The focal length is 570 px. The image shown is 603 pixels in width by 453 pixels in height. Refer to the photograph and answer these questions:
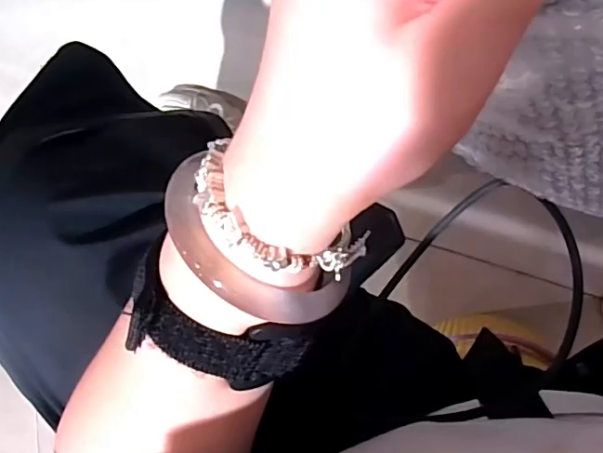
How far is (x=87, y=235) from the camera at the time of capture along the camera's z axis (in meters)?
0.253

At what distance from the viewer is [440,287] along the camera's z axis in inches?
27.88

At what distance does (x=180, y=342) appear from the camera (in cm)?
17.9

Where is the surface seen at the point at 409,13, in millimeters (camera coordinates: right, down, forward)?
(22, -47, 118)

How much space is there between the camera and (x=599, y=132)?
0.574 feet

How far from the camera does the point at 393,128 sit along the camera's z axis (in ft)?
0.403

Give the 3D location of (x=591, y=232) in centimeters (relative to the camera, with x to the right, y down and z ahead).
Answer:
(34.8, 0.2, 62.6)

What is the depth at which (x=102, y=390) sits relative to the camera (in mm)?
219

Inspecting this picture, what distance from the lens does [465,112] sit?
123 mm

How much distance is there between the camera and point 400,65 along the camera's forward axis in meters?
0.116

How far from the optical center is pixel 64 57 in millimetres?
404

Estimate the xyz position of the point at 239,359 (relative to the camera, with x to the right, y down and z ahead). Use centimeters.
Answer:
(-2.1, 4.3, 18.1)
